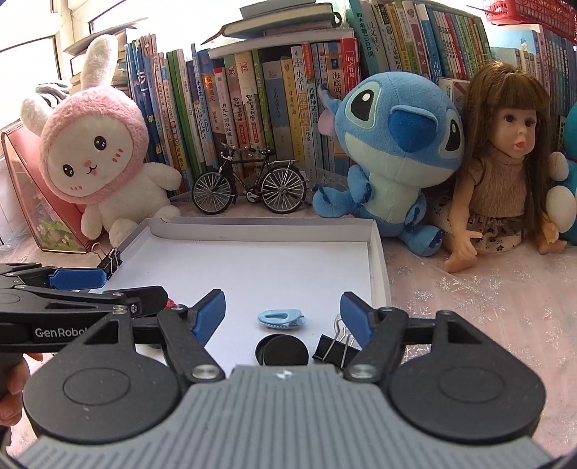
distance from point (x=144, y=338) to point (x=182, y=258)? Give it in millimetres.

about 244 millimetres

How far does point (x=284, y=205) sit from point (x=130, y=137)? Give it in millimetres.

about 231 millimetres

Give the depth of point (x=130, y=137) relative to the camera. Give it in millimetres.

about 281 millimetres

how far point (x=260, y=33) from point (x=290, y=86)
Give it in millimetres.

about 94 millimetres

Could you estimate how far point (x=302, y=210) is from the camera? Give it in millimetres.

about 377 millimetres

